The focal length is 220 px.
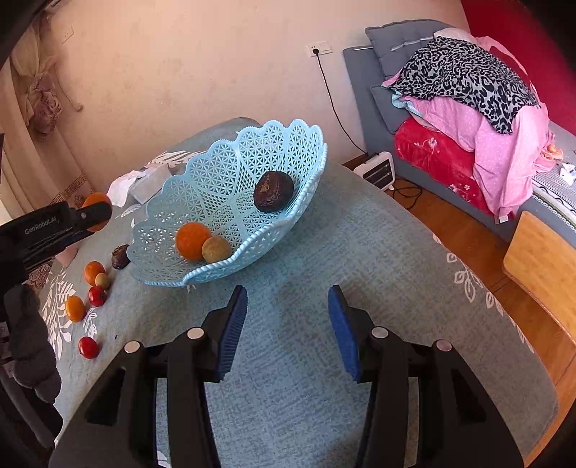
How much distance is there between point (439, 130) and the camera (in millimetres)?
849

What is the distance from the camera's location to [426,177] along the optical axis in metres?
1.066

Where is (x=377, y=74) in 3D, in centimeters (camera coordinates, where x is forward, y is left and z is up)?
(104.2, -58.5, 103.0)

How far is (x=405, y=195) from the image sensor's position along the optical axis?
1176 millimetres

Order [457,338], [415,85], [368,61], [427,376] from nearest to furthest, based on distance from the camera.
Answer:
[427,376] → [457,338] → [415,85] → [368,61]

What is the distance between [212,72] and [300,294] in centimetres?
120.5

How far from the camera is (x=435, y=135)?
88.1cm

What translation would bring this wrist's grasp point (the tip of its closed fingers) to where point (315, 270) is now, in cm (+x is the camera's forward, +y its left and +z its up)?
(1.9, -1.9, 1.4)

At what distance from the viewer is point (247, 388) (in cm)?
10.6

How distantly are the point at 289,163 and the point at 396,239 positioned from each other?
0.139 metres

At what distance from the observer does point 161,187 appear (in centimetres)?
40.0

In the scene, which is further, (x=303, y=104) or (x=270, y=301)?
(x=303, y=104)

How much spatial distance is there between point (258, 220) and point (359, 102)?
1.423 meters

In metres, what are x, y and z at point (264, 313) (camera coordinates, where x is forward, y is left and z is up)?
(0.141, 0.014, -0.051)

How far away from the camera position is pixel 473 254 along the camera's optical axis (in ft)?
2.501

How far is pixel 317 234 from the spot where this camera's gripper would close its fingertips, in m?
0.061

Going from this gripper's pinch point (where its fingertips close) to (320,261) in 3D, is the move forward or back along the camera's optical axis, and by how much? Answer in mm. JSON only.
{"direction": "forward", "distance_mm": 23}

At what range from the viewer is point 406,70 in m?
0.885

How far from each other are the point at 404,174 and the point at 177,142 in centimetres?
134.9

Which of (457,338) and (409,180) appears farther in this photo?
(409,180)

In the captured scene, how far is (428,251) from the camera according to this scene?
131 millimetres

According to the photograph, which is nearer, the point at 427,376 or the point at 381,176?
the point at 427,376

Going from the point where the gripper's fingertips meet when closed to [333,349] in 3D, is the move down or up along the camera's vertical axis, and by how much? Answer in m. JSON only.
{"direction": "down", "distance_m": 0.024}

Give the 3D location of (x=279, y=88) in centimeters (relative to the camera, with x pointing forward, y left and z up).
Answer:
(104.8, 3.1, 83.7)

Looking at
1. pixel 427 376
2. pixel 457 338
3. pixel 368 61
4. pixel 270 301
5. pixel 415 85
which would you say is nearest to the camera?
pixel 427 376

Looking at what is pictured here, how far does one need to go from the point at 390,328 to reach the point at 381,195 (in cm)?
12.0
